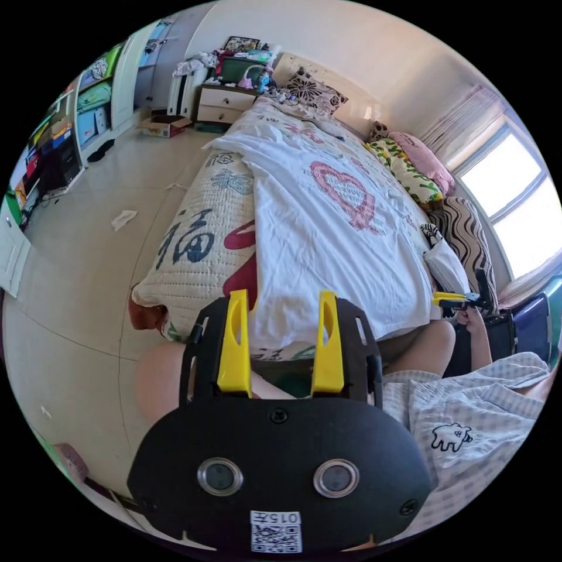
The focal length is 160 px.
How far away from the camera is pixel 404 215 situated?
589 millimetres

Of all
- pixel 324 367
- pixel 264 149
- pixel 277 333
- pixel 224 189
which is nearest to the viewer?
pixel 324 367

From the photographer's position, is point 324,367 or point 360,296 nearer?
point 324,367

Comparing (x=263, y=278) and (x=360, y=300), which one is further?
(x=360, y=300)

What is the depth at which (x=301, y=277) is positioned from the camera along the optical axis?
0.205m

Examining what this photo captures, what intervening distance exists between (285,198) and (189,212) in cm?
15.4

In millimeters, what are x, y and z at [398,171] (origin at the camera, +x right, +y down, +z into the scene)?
(1014, -1018, 1017)

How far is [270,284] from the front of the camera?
0.588ft

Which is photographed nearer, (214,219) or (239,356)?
(239,356)

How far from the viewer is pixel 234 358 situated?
0.232 ft

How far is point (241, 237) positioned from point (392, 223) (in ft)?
1.697

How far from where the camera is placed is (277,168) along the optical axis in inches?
11.83

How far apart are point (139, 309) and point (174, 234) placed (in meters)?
0.178

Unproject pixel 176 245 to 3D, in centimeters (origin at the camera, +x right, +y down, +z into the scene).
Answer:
(-13.2, -5.1, 17.4)

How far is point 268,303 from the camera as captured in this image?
0.567 ft

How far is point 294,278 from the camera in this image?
20.0 centimetres

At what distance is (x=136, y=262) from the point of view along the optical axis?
53.0cm

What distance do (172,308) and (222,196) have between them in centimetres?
17.4

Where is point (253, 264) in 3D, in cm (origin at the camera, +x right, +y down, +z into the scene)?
(-3.4, -2.5, 18.7)

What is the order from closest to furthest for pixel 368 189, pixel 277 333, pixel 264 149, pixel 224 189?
pixel 277 333 → pixel 224 189 → pixel 264 149 → pixel 368 189

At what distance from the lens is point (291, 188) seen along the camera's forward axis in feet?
0.923

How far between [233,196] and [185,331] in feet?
0.670
